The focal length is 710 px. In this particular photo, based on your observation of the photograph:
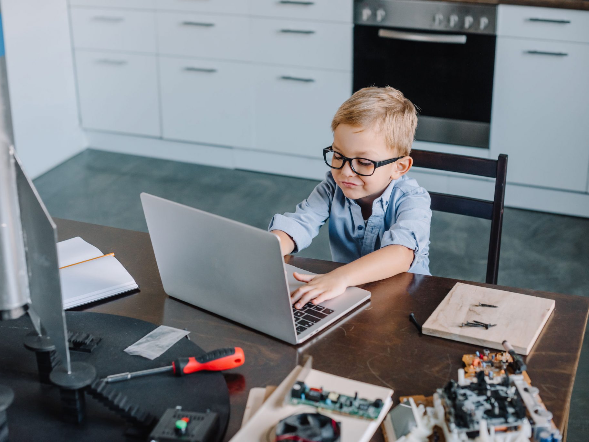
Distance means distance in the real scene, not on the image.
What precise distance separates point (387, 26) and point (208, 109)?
1.06m

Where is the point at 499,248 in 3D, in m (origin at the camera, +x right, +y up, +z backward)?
(0.46, -0.06, -1.59)

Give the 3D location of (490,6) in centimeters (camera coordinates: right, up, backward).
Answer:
(84, 91, -303)

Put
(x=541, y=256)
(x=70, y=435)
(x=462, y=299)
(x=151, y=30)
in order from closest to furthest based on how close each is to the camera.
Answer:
(x=70, y=435)
(x=462, y=299)
(x=541, y=256)
(x=151, y=30)

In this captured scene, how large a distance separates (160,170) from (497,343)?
2.95 m

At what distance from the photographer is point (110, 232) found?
1.52 metres

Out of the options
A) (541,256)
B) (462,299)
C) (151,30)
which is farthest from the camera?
(151,30)

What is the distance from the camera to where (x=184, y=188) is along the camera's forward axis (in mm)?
3572

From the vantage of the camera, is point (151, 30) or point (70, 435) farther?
point (151, 30)

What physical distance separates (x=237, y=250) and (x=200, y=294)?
0.55 ft

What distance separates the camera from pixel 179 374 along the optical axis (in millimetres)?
1007

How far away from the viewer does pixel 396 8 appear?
3.17 m

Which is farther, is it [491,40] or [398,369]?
[491,40]

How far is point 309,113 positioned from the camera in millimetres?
3527

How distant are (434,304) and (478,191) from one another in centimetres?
228

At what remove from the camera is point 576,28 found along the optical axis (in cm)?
296

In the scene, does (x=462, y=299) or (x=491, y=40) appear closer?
(x=462, y=299)

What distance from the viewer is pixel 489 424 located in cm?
83

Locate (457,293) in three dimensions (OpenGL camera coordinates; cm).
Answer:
(29, -13, -124)

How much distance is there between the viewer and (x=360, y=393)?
92 centimetres

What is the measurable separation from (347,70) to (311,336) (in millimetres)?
2432

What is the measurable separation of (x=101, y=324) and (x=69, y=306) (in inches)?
4.4

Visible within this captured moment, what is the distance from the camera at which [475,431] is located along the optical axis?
2.71 feet
